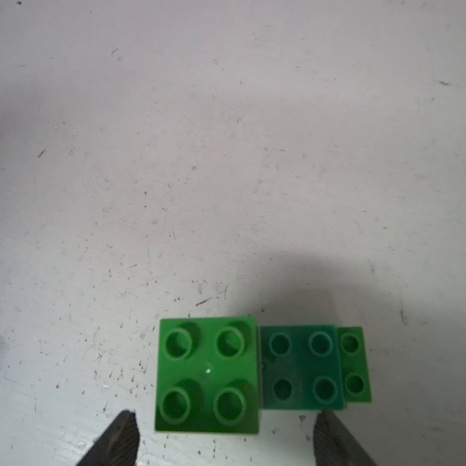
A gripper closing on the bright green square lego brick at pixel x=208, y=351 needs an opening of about 3.1 centimetres.
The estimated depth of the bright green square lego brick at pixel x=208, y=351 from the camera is 9.0 centimetres.
